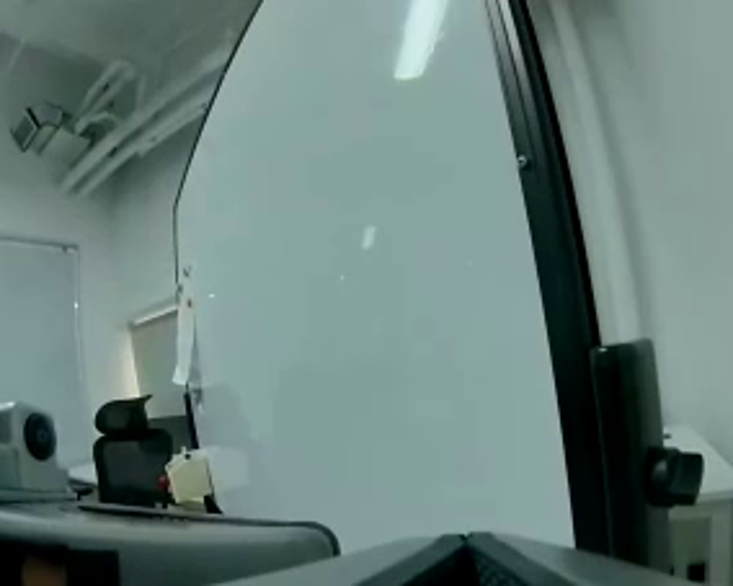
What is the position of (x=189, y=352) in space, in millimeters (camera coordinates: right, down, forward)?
(-481, 149, 1055)

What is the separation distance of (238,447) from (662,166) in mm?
1861

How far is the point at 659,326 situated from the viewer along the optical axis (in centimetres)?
130.9

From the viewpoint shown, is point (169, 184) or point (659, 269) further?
point (169, 184)

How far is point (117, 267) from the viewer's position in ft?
11.181

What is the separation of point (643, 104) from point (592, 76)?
0.960 feet

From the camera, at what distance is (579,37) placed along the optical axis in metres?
1.608

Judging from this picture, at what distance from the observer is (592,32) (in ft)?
5.267

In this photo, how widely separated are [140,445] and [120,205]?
2.645 m

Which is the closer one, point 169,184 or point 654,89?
point 654,89

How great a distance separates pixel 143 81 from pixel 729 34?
3379mm

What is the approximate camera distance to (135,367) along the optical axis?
10.533 ft

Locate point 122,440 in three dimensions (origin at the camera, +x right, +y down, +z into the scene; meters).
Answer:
(-1.201, 0.658, 1.746)

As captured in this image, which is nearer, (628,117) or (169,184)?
(628,117)

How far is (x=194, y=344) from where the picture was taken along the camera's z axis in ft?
3.467

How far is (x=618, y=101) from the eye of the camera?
150.3 cm

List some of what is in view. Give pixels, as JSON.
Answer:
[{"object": "black bracket", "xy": [623, 437]}]

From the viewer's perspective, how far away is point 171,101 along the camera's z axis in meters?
2.527
